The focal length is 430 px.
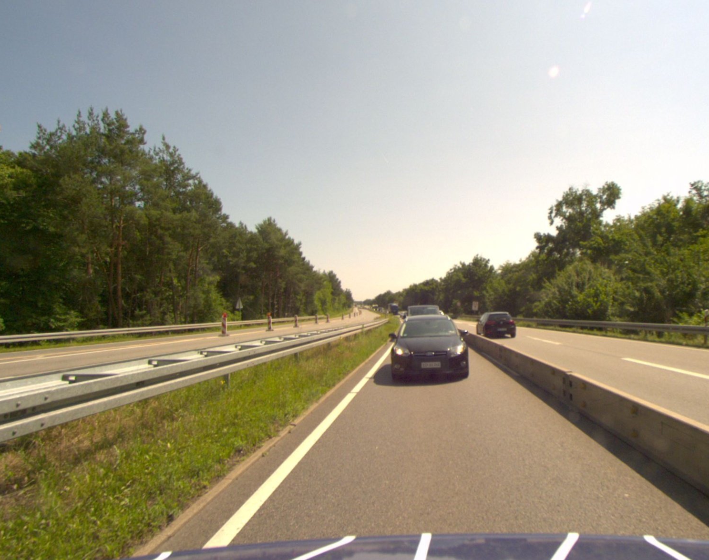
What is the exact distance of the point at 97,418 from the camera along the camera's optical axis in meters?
4.20

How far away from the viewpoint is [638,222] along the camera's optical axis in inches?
1439

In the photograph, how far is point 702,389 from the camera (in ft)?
23.9

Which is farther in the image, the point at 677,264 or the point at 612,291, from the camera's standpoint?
the point at 612,291

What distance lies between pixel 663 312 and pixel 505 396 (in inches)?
805

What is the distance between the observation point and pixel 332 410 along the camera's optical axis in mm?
7607

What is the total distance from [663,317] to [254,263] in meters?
47.7

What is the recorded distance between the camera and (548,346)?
1742 centimetres

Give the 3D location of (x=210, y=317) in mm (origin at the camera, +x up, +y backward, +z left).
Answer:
(-4028, -47651, 14161)

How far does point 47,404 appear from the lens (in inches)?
179

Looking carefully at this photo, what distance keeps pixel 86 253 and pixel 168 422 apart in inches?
1181

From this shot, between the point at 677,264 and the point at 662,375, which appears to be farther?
the point at 677,264

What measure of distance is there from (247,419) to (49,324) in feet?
101

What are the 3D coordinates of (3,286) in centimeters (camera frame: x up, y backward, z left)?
(-62, -3065, 2084)

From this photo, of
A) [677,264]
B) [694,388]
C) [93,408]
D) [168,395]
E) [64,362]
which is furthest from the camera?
[677,264]

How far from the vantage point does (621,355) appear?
43.0 feet

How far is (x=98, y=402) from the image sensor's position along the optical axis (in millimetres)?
4124

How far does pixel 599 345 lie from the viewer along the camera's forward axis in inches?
666

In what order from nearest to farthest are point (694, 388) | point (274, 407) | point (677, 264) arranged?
point (274, 407) → point (694, 388) → point (677, 264)

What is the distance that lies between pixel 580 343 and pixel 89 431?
18762 millimetres

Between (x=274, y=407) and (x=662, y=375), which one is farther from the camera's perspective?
(x=662, y=375)

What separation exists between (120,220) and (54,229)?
666 centimetres

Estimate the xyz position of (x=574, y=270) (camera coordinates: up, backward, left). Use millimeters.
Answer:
(843, -36123, -19767)
